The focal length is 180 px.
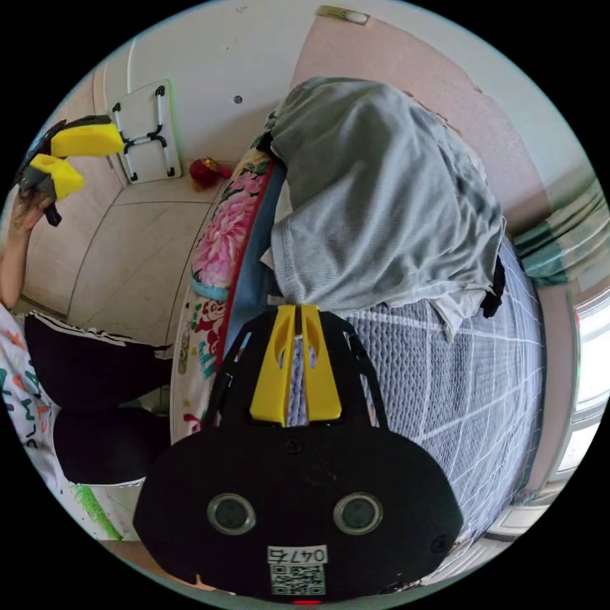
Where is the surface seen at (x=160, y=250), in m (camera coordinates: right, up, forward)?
(-0.776, 0.302, 0.728)

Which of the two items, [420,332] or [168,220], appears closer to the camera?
[420,332]

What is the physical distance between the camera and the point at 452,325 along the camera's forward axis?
0.265 meters

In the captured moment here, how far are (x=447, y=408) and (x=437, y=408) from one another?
0.114ft

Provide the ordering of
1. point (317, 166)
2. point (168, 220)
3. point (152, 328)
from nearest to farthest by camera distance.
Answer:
point (317, 166)
point (152, 328)
point (168, 220)

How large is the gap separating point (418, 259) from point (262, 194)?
251 mm

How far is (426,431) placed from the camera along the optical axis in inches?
8.01

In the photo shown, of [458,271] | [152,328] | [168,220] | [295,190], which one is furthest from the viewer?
[168,220]

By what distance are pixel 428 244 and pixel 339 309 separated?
0.582 ft

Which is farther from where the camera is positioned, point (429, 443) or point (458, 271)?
point (458, 271)

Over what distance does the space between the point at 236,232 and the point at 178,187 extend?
1.142m

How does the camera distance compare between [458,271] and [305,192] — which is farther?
[458,271]

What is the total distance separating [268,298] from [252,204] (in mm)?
148

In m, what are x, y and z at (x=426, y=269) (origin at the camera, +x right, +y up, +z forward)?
(0.194, 0.061, 0.245)

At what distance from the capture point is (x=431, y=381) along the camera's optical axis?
227 mm

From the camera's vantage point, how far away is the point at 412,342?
0.760 feet

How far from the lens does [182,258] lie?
2.482 feet

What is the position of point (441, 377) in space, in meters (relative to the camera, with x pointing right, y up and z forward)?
(0.228, -0.118, 0.236)

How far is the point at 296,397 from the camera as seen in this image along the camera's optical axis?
0.172 metres

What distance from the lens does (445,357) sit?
248 mm

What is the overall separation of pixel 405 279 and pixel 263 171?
0.291 meters

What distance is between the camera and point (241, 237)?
20.8cm

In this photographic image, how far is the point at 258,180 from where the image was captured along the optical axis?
0.242m
